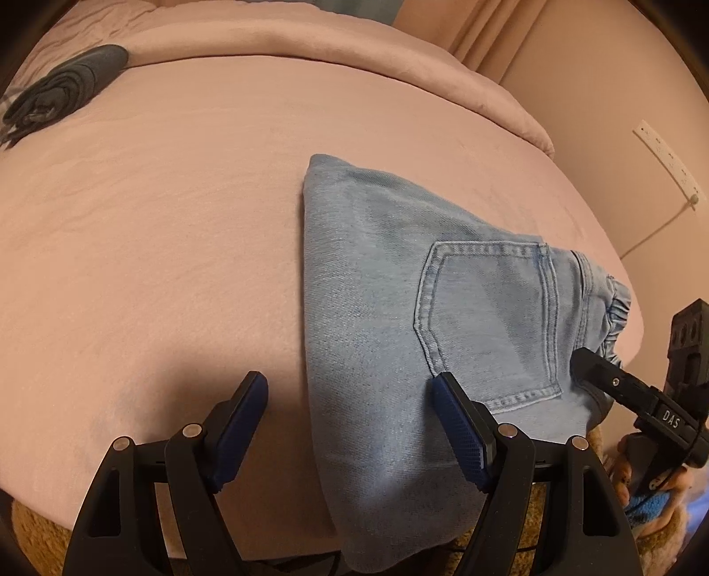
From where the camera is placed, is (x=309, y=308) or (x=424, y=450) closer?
(x=424, y=450)

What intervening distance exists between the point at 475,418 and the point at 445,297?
0.082 metres

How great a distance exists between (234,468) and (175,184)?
0.612ft

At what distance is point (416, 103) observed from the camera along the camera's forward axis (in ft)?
1.310

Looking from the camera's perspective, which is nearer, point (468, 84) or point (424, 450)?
point (424, 450)

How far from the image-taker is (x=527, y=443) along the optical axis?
60mm

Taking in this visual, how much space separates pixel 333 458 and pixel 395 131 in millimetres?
360

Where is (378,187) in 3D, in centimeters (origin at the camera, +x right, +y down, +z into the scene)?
(1.4, -7.4, 16.1)

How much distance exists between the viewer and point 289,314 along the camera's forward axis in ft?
0.451

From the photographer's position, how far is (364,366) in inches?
4.49

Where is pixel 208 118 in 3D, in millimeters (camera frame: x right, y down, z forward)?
(-152, -192, 204)

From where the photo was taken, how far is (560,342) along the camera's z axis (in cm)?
15.8

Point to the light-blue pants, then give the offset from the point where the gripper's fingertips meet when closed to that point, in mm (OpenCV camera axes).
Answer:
(399,310), offset (21, -32, 3)

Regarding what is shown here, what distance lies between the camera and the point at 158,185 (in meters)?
0.147

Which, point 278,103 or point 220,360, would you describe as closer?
point 220,360

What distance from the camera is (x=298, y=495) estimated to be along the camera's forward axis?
0.094m

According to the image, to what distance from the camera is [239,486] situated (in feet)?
0.297

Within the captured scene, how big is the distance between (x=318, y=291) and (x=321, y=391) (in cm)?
4.6
